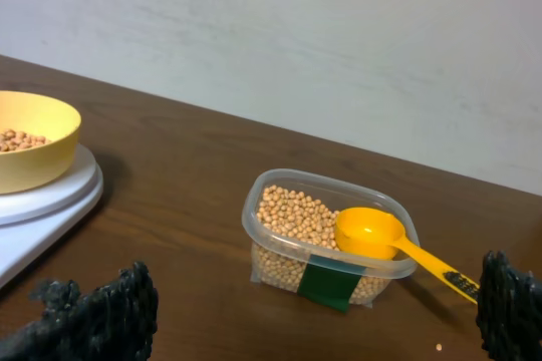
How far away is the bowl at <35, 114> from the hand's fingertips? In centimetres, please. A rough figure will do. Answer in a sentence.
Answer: From the end effector fingertips to the bowl at <35, 114> it is 36 centimetres.
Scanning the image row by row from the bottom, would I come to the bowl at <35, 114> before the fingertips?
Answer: No.
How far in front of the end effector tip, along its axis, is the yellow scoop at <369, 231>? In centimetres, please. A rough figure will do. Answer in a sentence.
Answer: For the fingertips to be even with the yellow scoop at <369, 231>, the arm must advance 20 centimetres.
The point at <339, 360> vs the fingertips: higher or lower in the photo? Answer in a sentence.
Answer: In the photo, the point at <339, 360> appears lower than the fingertips.
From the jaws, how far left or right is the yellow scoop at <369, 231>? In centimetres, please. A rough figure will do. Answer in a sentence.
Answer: The lateral move that lines the hand up with the yellow scoop at <369, 231> is 6 centimetres to the right.
